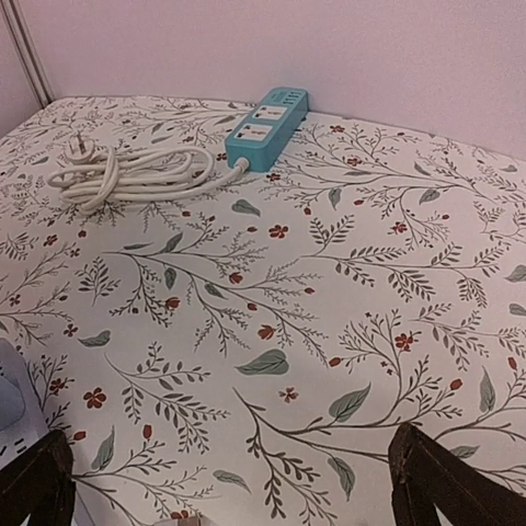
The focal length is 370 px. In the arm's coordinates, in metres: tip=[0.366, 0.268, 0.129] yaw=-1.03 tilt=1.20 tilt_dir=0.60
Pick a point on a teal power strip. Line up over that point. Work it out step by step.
Teal power strip: pixel (264, 132)
Going straight down, the gripper lands at: (264, 501)
Offset right in the image ≈ 0.032 m
Offset up in the image ≈ 0.338 m
Image right, in the arm's axes = (cos(yaw), sin(yaw)) = (cos(-1.03), sin(-1.03)) = (0.515, -0.857)
Image up, in the arm's axes = (-sin(yaw), cos(yaw)) = (0.857, 0.515)
Move = offset right * image right + offset up * image up = 0.032 * (0.515, -0.857) + 0.338 * (0.857, 0.515) = (0.306, 0.147) m
Goal = tip + move = (0.366, 0.268) + (0.306, 0.147) = (0.672, 0.415) m
Length of the move = sqrt(0.306^2 + 0.147^2) = 0.339 m
Lined up before the move (within 0.02 m)? 0.339 >= 0.02, so no
